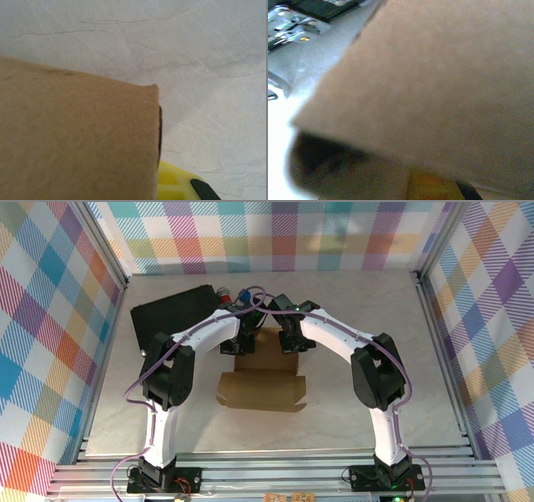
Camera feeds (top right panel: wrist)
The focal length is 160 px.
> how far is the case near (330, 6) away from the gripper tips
About 9.7 cm.
